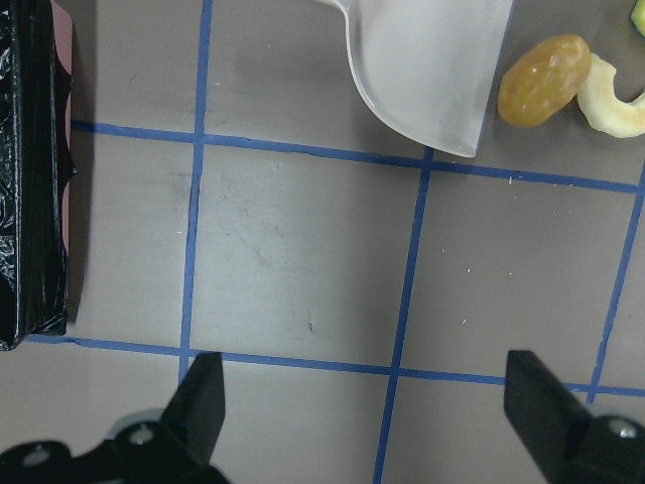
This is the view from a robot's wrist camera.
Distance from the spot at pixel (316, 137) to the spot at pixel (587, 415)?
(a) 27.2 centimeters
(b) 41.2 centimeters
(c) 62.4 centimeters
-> b
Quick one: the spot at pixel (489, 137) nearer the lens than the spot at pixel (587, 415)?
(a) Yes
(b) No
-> b
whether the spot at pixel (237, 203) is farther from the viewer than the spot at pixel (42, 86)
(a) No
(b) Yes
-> b
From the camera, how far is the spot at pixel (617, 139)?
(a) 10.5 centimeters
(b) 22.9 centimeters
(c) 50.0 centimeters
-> c
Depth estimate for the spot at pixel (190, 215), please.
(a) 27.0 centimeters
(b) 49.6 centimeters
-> b
